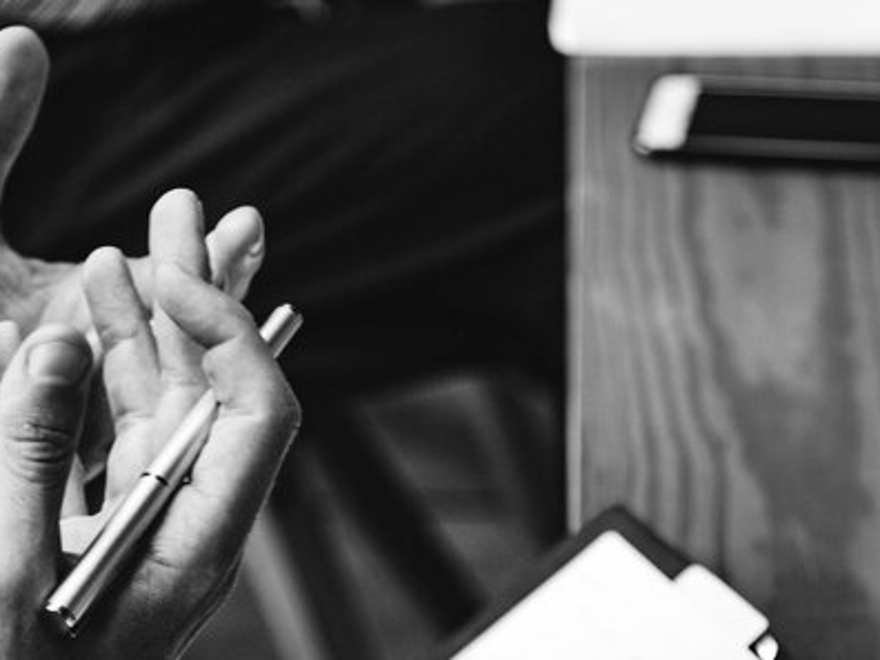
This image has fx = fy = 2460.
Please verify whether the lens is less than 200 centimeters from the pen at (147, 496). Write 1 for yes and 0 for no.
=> 1
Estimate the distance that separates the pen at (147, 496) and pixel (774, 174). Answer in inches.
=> approx 15.5 inches
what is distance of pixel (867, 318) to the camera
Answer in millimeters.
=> Depth: 982 millimeters.
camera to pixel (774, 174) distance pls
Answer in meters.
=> It's 1.034 meters away.
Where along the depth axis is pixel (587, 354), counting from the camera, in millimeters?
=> Close to 993 millimeters.
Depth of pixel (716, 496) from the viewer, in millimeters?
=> About 945 millimeters from the camera.
